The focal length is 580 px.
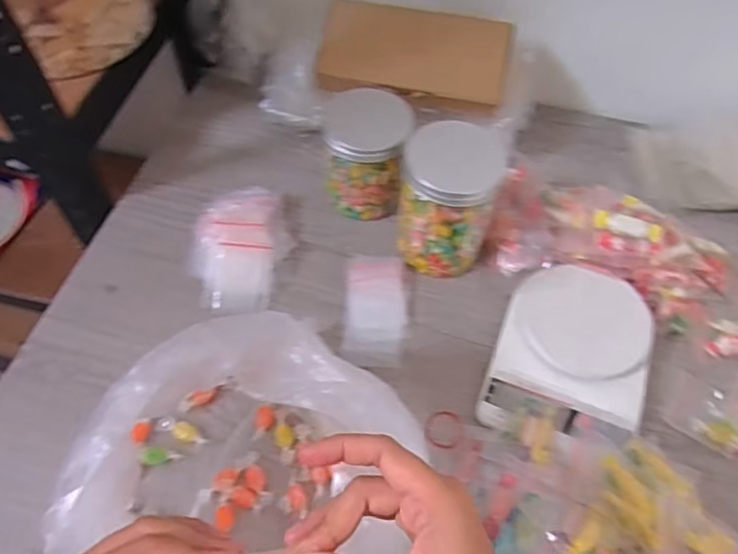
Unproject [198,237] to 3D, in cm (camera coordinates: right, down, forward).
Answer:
(-17.3, -4.0, 58.9)

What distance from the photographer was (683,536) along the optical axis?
40.9cm

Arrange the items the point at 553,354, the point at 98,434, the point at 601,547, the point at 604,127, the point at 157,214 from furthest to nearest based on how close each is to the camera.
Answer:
the point at 604,127 → the point at 157,214 → the point at 553,354 → the point at 601,547 → the point at 98,434

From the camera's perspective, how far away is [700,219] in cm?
65.9

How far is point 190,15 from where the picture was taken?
2.319 ft

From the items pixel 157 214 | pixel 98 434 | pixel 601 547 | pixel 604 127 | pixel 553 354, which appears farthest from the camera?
pixel 604 127

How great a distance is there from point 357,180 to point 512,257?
6.79 inches

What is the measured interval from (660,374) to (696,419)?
48 millimetres

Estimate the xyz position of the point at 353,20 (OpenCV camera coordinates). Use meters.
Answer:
(-0.017, -0.283, 0.641)

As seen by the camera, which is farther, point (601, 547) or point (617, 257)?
point (617, 257)

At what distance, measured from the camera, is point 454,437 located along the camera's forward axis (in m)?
0.499

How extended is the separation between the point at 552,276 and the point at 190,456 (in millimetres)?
363

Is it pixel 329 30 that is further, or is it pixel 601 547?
pixel 329 30

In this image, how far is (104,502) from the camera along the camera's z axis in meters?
0.363

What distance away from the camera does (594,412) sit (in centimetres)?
48.9

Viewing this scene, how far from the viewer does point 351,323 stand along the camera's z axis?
0.550 m

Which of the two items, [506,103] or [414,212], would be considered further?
[506,103]

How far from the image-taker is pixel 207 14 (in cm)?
70.7

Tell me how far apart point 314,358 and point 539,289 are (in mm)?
264

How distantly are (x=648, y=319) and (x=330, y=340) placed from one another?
11.43 inches

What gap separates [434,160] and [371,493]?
320mm

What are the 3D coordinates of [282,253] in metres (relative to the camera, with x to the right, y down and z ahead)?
(-0.089, -0.024, 0.598)

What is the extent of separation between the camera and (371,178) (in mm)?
584
